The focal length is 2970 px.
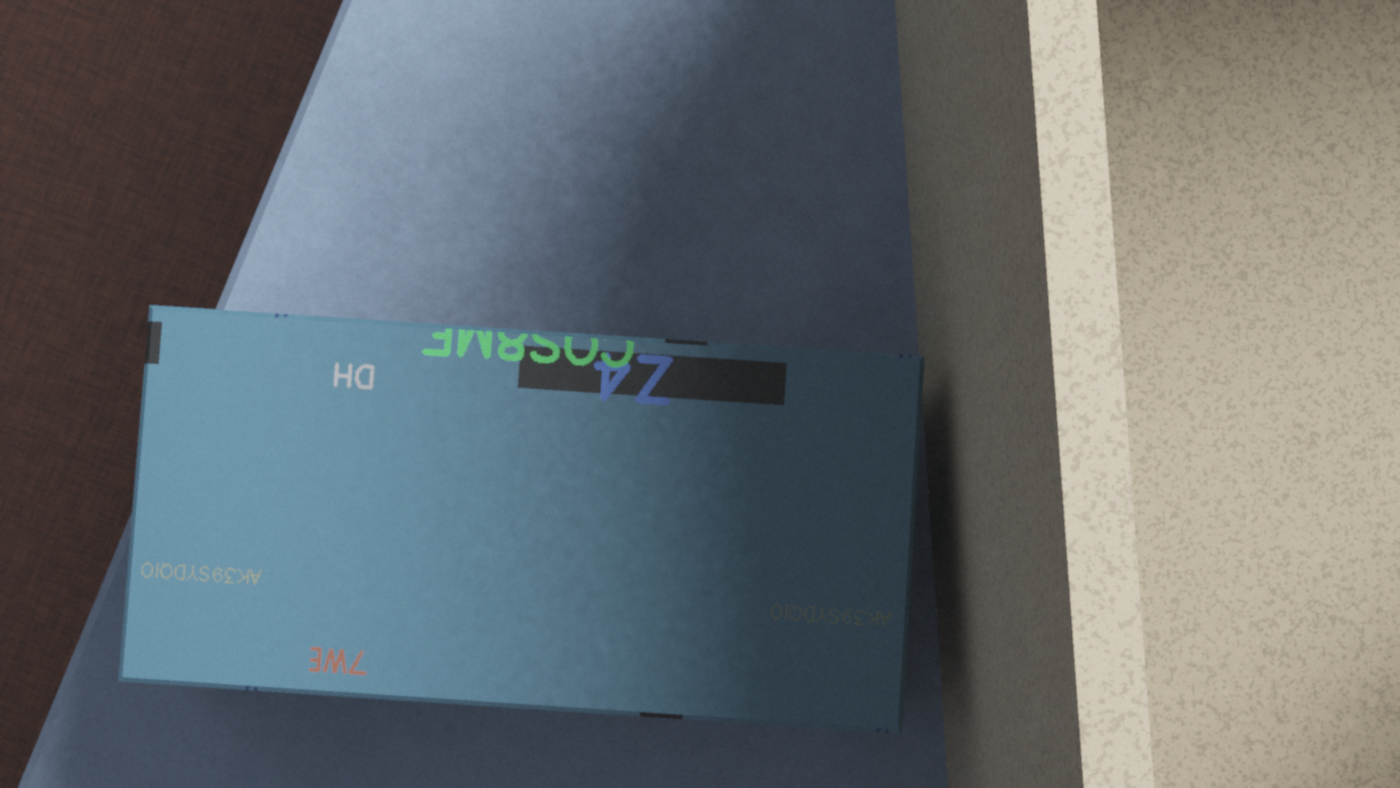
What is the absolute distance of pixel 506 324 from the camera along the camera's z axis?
22.89 inches

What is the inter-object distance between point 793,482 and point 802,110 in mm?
109

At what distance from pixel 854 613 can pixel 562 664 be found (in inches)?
1.96

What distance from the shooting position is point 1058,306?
1.180 feet

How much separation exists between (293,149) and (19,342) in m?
0.712

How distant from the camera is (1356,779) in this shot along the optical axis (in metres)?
0.570

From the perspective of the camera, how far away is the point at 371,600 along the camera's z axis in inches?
19.73

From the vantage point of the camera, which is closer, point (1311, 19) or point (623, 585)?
point (623, 585)

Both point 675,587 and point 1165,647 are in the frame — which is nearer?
point 675,587

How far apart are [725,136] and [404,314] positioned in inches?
2.84

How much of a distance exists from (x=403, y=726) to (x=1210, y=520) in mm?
161

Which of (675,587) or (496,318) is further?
(496,318)

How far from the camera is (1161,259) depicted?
0.579m

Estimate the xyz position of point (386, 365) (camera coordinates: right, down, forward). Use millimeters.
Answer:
(-53, -5, 505)

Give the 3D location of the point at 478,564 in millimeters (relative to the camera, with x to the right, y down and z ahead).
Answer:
(-37, 29, 502)

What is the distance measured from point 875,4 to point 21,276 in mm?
754

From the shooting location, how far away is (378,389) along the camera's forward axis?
1.654ft

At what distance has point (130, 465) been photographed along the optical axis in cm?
126.0

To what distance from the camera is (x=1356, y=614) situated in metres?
0.572

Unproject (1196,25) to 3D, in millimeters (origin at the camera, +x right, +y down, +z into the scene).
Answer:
(97, -72, 583)

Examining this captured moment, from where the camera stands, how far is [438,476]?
1.650 feet
